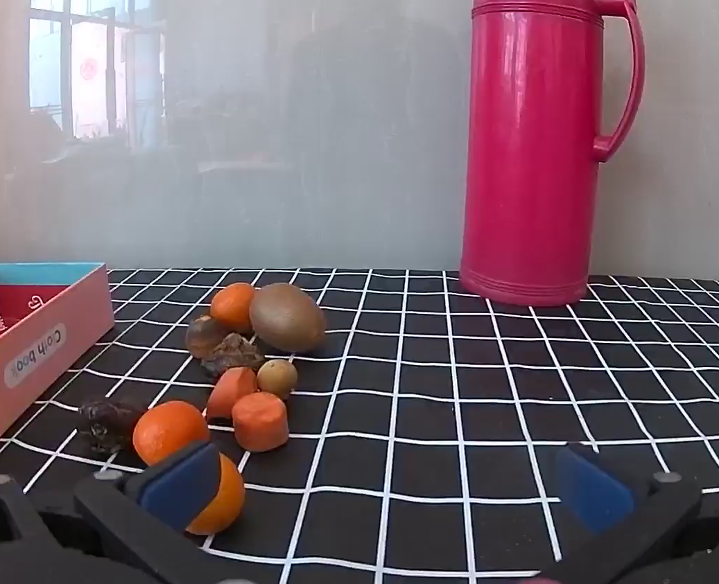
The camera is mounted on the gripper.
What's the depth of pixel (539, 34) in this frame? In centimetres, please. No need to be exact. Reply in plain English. Maybe 39 centimeters.
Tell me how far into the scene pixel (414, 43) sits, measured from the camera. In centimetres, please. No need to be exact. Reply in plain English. I'd estimate 51 centimeters.
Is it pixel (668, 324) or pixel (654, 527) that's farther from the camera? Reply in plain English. Pixel (668, 324) is more distant.
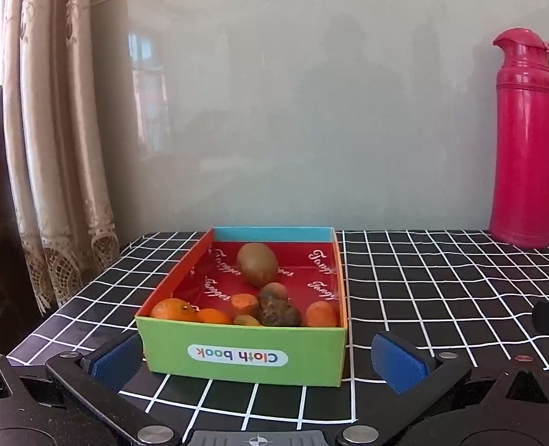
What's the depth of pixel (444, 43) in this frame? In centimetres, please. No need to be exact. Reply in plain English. Maybe 54 centimeters.
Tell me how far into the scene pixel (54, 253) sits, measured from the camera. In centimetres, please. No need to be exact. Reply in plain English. I'd estimate 58 centimeters.
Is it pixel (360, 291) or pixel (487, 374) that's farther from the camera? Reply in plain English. Pixel (360, 291) is more distant.
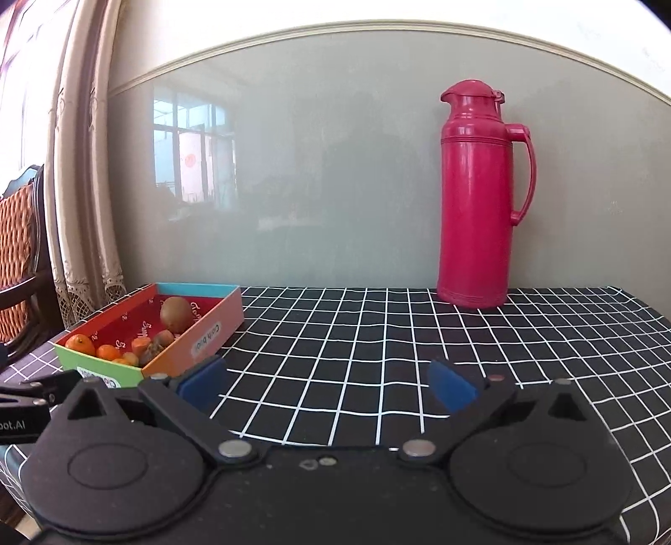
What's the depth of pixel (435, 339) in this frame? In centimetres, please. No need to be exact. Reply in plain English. Maybe 40 centimeters.
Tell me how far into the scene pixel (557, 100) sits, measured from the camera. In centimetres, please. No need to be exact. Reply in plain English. I'd estimate 43 centimeters.
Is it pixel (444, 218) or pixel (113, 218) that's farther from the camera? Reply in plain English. Pixel (113, 218) is more distant.
